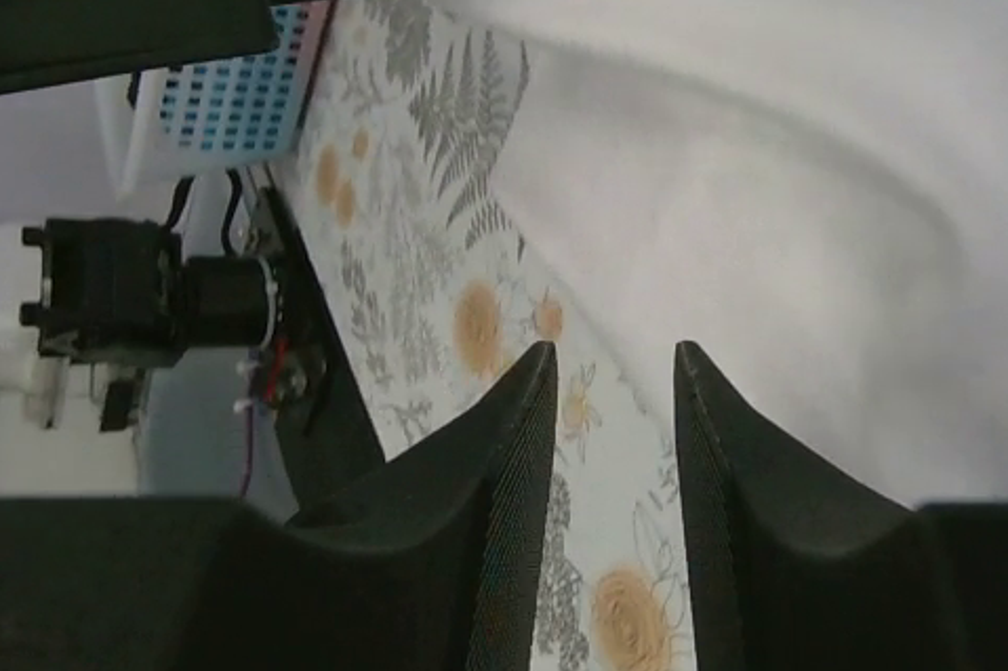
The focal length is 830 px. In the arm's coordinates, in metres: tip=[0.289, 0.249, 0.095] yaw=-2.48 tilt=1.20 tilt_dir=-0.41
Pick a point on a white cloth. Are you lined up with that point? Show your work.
White cloth: at (908, 106)
Spot straight below the gripper: (882, 348)
Offset right in the image ≈ 0.013 m
Offset up in the image ≈ 0.056 m
Image right, in the arm's axes = (cos(yaw), sin(yaw)) = (cos(-2.48), sin(-2.48)) = (-0.789, -0.614)
Image up, in the arm's axes = (-sin(yaw), cos(yaw)) = (0.614, -0.789)
Move = offset right × image right + offset up × image up = 0.013 × (-0.789, -0.614) + 0.056 × (0.614, -0.789) = (0.024, -0.052) m
New position = tip + move = (0.289, 0.249) + (0.024, -0.052) = (0.313, 0.197) m
Distance to move = √(0.024² + (-0.052)²) = 0.057 m
Lined up (within 0.02 m)? 0.057 ≥ 0.02, so no
